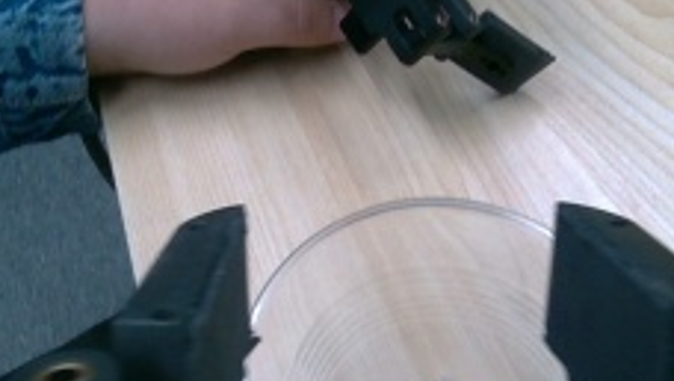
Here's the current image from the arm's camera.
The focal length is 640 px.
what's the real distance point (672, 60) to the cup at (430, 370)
17.1 cm
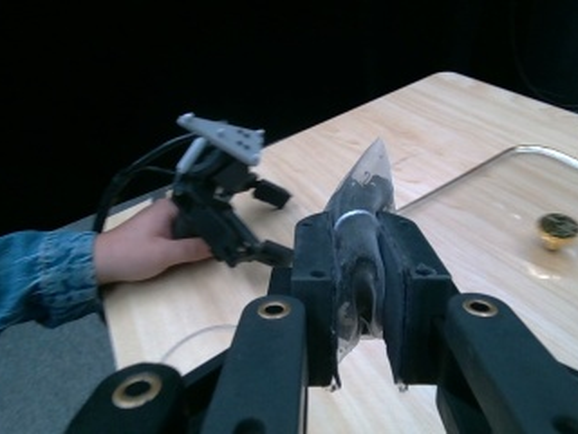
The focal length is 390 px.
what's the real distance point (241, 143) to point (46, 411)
112.4 cm
